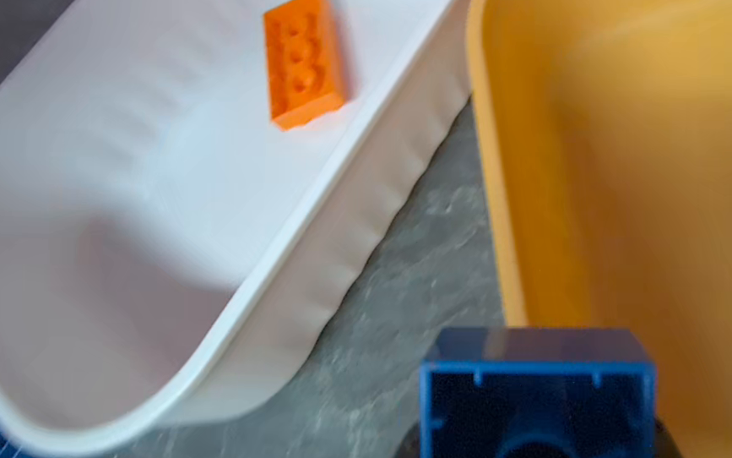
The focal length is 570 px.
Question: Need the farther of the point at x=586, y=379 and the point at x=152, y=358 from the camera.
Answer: The point at x=152, y=358.

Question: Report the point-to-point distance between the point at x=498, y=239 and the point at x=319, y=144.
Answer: 13.9 centimetres.

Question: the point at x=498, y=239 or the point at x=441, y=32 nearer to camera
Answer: The point at x=498, y=239.

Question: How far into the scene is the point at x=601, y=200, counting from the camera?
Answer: 19.7 centimetres.

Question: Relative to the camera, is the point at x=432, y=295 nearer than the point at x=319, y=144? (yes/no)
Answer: Yes.

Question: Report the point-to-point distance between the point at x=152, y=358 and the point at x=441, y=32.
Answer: 17.2 centimetres.

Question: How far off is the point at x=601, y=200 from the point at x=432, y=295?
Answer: 7.3 centimetres.

